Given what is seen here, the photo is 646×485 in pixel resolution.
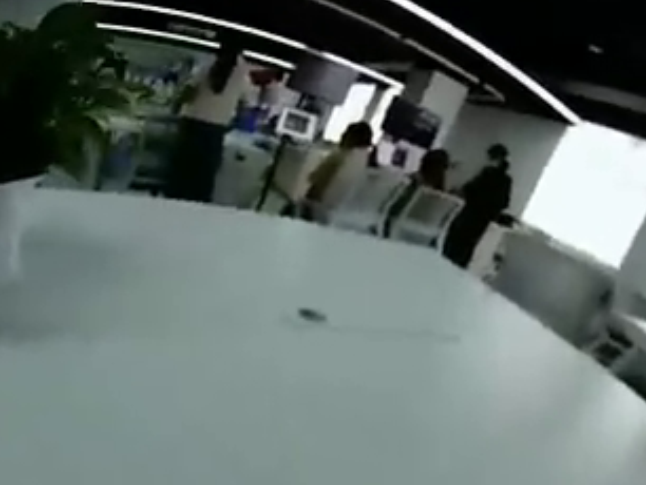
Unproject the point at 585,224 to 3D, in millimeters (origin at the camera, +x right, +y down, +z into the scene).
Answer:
(3060, -375, 4729)

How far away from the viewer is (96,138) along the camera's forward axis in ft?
8.965

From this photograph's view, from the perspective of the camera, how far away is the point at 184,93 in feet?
8.714

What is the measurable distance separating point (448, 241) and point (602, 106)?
282.2 cm

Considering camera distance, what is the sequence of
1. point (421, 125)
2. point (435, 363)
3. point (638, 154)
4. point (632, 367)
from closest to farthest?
point (435, 363) < point (632, 367) < point (421, 125) < point (638, 154)

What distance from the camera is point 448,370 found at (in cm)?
56.6

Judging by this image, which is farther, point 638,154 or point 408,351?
point 638,154

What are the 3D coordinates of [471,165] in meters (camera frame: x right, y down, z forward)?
(2.077, -1.200, 6.283)

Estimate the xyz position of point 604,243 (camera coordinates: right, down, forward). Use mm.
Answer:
(3178, -160, 4466)

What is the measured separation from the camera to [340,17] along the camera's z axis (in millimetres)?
5727

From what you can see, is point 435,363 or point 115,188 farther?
point 115,188

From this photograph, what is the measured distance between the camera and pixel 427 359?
1.908 feet

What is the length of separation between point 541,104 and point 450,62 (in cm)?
135.5

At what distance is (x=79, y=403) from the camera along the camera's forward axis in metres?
0.310

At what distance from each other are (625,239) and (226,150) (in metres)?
4.213

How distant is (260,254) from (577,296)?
1286mm

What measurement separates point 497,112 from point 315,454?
262.50 inches

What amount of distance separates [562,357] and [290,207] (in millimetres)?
2409

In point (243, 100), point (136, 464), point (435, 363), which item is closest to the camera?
point (136, 464)

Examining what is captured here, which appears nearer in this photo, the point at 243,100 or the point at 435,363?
the point at 435,363

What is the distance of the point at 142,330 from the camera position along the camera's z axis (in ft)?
1.466

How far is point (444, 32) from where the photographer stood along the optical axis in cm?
501.1

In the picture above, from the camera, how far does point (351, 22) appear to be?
226.55 inches
